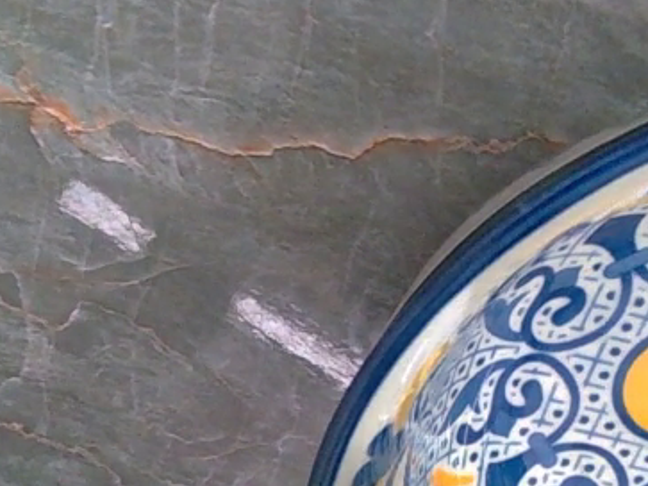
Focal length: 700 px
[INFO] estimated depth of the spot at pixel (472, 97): 5.0 inches
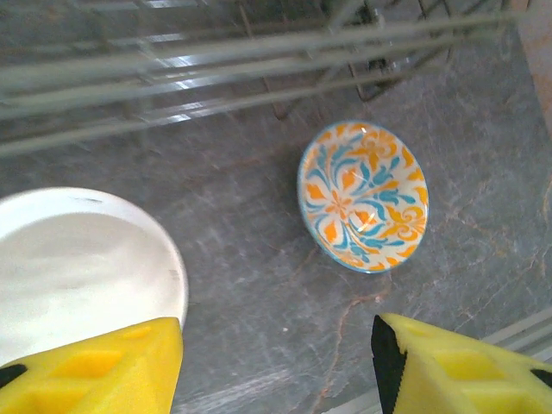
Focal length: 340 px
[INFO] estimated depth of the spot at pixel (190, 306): 10.1 inches
